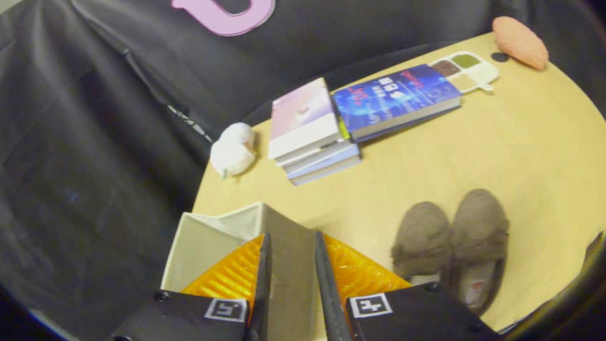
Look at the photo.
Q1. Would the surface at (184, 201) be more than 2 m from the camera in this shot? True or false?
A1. False.

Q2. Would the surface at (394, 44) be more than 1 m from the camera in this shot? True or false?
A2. False.

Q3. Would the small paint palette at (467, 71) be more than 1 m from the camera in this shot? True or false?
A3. False.

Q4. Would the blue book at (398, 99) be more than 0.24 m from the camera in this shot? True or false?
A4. True.

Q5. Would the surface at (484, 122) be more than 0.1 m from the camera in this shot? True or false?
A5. True.

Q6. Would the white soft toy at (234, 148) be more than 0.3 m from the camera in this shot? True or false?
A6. True.

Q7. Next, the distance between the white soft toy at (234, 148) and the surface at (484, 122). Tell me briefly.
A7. Looks like 0.596 m.

